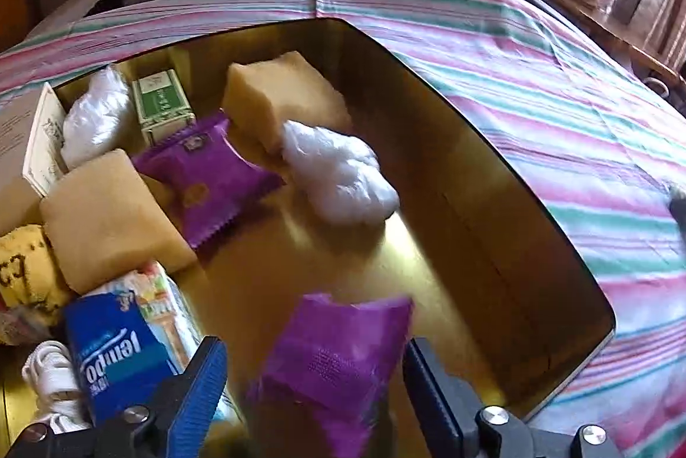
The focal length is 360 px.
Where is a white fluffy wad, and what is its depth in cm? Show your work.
Pixel: (340, 177)
Edges: (305, 124), (374, 225)
Size in the image = √((374 - 305)² + (225 - 124)²) = 122 px
Actual size ≈ 5.9 cm
Distance = focal length · actual size / size in the image = 360 · 5.9 / 122 = 17.4 cm
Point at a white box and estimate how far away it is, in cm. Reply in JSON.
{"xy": [10, 165], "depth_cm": 13.8}
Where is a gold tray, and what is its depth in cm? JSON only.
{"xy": [529, 242], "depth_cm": 14.9}
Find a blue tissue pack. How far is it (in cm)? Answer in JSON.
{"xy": [116, 360], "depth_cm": 11.8}
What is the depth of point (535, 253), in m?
0.147
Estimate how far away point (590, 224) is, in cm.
21.5
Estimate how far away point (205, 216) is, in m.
0.163
